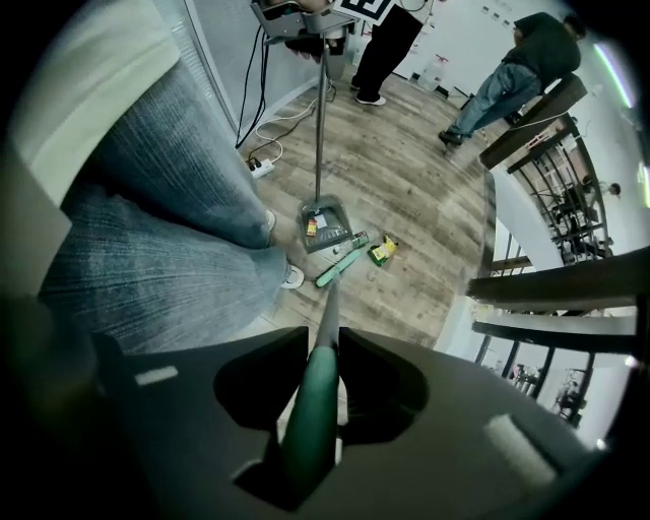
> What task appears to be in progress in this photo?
Small pieces of litter appear to be being swept into a dustpan.
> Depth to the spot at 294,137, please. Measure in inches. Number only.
35.7
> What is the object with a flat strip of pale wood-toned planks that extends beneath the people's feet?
It is a wood-look plank floor.
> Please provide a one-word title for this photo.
Sweeping
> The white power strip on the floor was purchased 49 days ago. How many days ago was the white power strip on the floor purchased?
49 days ago
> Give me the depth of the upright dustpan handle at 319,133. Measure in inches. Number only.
13.3
